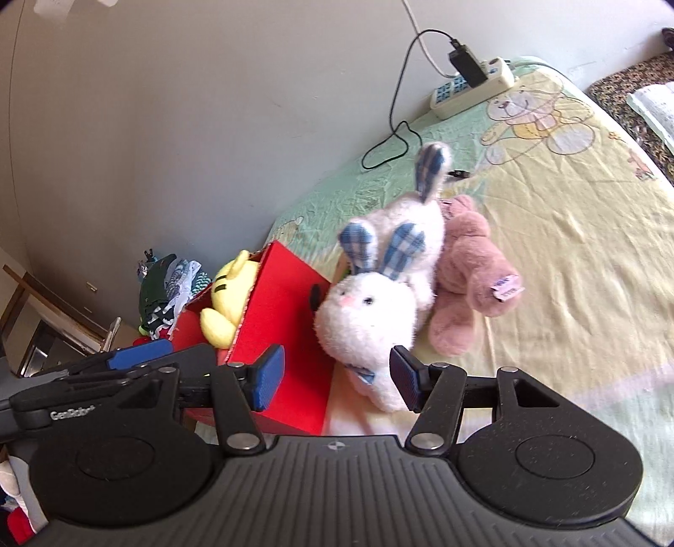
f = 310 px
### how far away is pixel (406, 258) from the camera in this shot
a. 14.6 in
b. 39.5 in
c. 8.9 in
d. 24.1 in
c

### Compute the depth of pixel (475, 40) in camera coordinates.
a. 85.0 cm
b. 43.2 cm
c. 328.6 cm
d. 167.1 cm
b

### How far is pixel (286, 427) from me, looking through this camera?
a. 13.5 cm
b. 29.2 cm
b

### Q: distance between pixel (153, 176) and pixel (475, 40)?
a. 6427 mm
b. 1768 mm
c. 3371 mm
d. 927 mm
d

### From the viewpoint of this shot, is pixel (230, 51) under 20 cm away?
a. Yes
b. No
b

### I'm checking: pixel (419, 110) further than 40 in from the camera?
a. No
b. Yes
a

